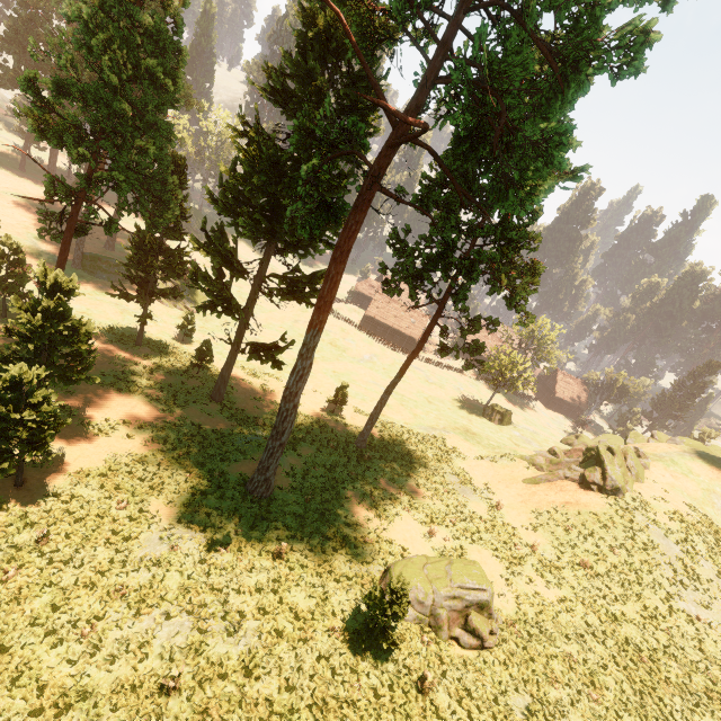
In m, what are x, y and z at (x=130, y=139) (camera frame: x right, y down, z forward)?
(-11.39, -10.95, 17.83)

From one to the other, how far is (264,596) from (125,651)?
4.82 metres

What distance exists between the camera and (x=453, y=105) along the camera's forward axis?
41.7 feet

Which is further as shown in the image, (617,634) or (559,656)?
(617,634)

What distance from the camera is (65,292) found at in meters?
17.2

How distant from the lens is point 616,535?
24.0 meters

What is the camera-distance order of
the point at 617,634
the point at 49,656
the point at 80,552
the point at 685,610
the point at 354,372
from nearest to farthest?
the point at 49,656
the point at 80,552
the point at 617,634
the point at 685,610
the point at 354,372

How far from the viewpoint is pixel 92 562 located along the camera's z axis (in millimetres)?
14086

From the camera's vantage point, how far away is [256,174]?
21.4 metres

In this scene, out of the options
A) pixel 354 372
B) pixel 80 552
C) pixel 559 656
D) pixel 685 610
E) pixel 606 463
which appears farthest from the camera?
pixel 354 372

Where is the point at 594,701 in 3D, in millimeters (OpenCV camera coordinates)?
(10031, 14623, 15469)

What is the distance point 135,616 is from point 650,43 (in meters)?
25.5

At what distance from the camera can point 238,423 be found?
28.6 meters

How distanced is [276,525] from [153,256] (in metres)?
24.8

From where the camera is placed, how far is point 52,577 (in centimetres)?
1300

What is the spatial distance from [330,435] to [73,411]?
1791 centimetres

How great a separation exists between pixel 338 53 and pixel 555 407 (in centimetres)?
7793

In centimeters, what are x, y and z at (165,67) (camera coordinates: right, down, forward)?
(-1014, -1523, 1870)

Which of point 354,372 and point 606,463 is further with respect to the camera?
point 354,372

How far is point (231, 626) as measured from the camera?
12.9 m

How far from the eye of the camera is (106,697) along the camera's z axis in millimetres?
10336

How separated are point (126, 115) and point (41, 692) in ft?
74.7

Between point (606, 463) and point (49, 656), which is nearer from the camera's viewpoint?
point (49, 656)
